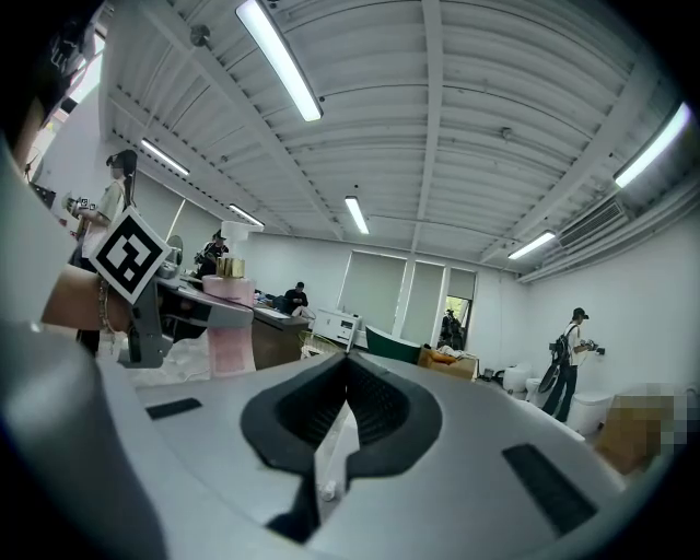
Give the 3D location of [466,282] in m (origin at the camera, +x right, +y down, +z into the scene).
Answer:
(2.875, 0.180, 3.586)

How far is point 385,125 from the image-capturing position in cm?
130.9

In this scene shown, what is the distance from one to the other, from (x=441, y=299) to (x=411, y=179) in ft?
9.271

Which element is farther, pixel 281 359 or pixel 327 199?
pixel 327 199

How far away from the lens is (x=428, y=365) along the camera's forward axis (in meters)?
2.489

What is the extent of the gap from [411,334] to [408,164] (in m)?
3.459

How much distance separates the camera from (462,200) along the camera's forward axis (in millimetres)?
2004

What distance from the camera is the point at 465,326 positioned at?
11.298 feet

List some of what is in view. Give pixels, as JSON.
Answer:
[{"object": "bottle", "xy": [230, 352]}]

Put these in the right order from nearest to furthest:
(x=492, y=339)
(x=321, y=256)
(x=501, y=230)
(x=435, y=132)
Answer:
(x=435, y=132) → (x=501, y=230) → (x=492, y=339) → (x=321, y=256)

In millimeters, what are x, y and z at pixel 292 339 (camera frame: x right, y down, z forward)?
(-581, 651, 1563)

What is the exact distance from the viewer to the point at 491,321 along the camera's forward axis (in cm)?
313.2

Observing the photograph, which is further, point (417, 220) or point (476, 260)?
point (476, 260)

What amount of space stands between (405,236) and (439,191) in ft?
5.497

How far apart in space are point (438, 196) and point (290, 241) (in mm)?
4440

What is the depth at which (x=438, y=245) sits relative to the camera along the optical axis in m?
3.586

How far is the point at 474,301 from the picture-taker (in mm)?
3372

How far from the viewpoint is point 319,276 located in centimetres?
462.3
